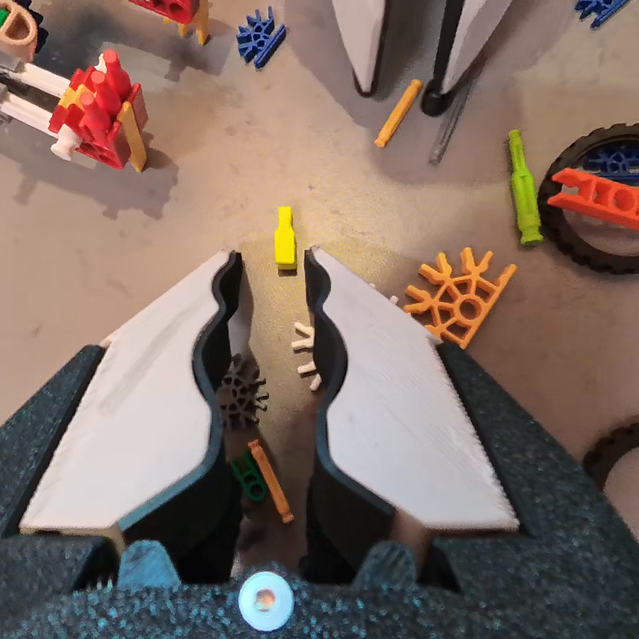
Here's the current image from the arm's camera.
Q: Please tell me the depth of the spot at (17, 302) as seen from the camera. Give it in cm.
A: 15.3 cm
Q: What depth would a depth sensor at the camera report for the spot at (240, 237), in cm?
A: 15.5 cm
Q: which one is more distant the spot at (84, 495) or the spot at (513, 338)
A: The spot at (513, 338)
